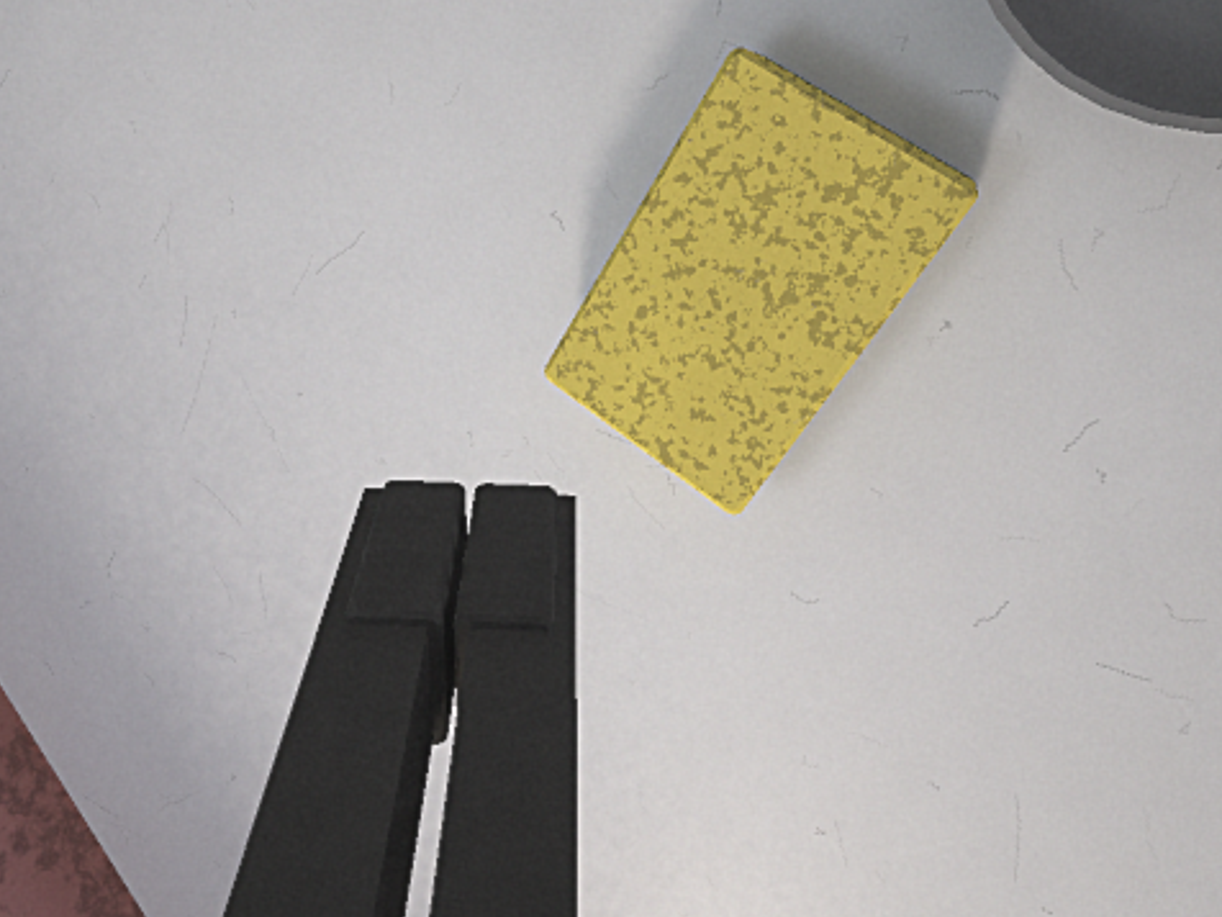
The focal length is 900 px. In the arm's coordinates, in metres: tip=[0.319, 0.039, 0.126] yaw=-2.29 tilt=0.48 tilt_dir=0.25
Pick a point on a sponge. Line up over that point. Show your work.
Sponge: pixel (753, 276)
Going straight down, the gripper lands at: (741, 320)
Error right in the picture: about 0.002 m
Error up in the picture: about 0.013 m
Picture right, in the arm's axes = (cos(yaw), sin(yaw)) = (cos(-2.29), sin(-2.29)) = (-0.659, -0.752)
Picture up, in the arm's axes = (-sin(yaw), cos(yaw)) = (0.752, -0.659)
Move = error right * picture right + error up * picture up = 0.002 * (-0.659, -0.752) + 0.013 * (0.752, -0.659) = (0.008, -0.010) m
Goal = tip + move = (0.319, 0.039) + (0.008, -0.010) = (0.327, 0.029) m
Distance to move = sqrt(0.008^2 + (-0.010)^2) = 0.013 m
Already lined up (within 0.02 m)? 0.013 < 0.02, so yes
